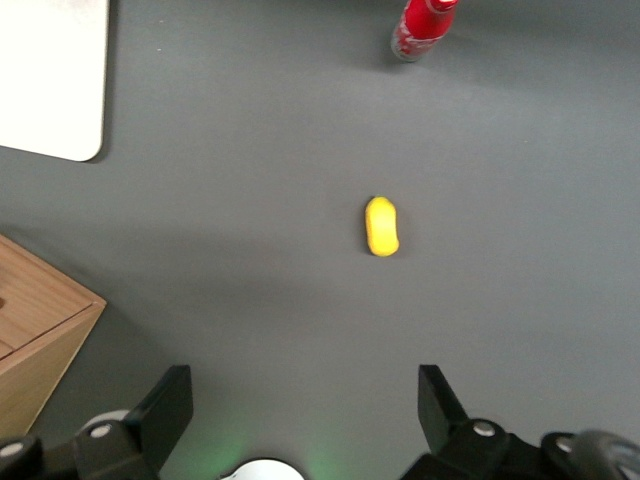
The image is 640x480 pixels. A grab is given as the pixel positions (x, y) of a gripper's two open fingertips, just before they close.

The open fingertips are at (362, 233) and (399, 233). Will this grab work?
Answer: Yes

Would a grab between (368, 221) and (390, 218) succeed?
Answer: No

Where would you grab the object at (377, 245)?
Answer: [[358, 227], [401, 222]]

